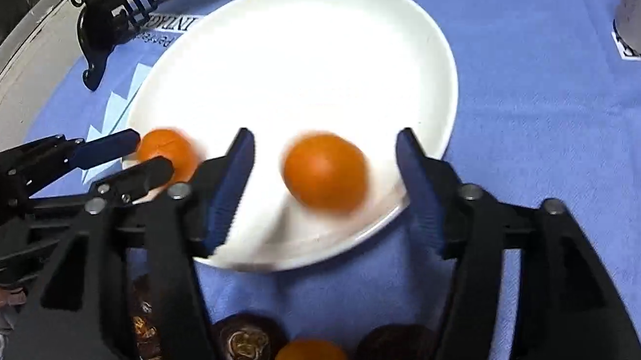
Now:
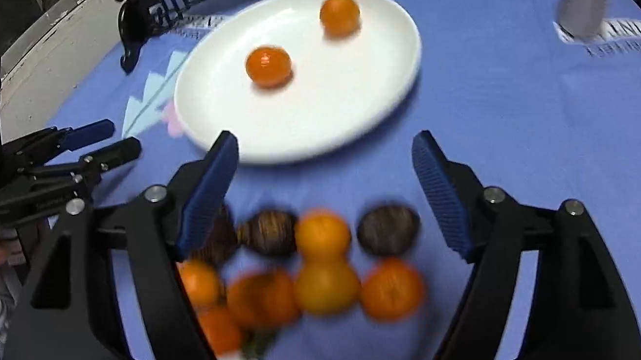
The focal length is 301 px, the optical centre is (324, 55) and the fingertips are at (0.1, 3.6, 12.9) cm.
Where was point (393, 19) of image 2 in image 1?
[406, 18]
